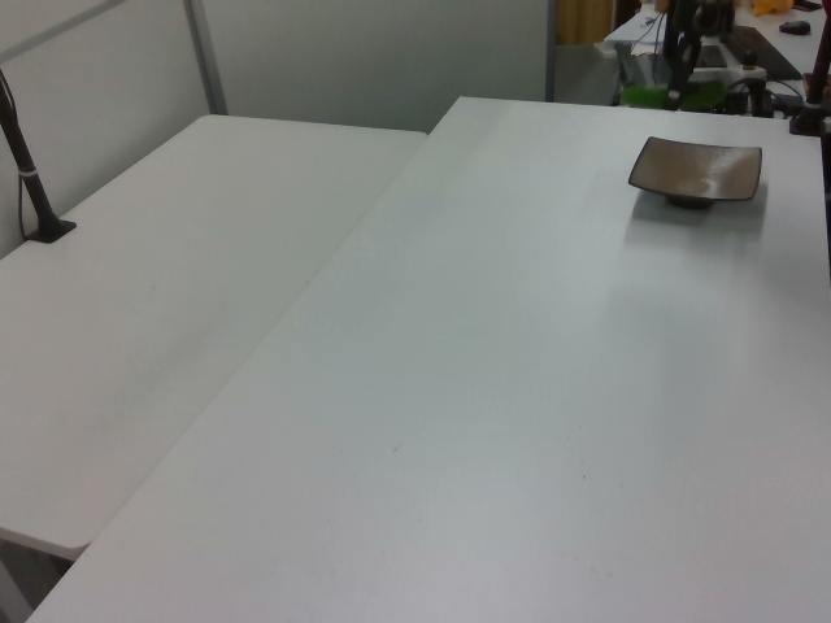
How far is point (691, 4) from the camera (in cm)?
118.6
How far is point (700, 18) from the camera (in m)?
1.190
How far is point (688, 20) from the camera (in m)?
1.198
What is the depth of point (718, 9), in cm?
118.3
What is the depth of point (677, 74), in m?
1.227
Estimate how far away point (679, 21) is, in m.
1.211
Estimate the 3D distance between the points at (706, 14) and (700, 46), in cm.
7.5
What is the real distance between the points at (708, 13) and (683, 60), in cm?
7.3
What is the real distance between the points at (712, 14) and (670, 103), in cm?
14.8
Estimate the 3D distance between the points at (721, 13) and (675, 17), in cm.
6.5
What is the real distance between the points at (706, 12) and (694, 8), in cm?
2.0
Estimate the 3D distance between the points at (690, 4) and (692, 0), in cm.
3.0
